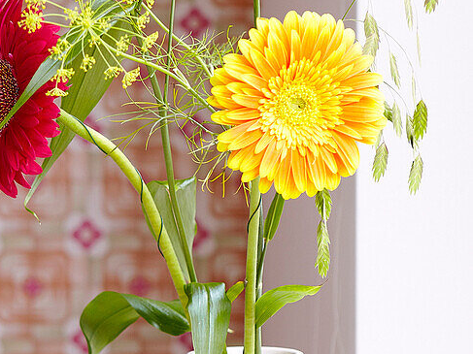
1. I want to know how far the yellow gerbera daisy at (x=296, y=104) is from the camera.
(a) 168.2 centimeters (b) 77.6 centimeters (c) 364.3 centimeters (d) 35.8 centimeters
(b) 77.6 centimeters
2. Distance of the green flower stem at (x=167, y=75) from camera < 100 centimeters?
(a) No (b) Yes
(b) Yes
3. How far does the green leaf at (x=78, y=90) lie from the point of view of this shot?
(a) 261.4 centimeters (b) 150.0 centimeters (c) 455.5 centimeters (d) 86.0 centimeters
(d) 86.0 centimeters
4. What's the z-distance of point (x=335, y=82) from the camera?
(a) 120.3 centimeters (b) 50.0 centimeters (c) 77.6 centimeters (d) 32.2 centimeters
(c) 77.6 centimeters
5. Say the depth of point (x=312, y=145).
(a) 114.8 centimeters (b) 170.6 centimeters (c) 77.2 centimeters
(c) 77.2 centimeters
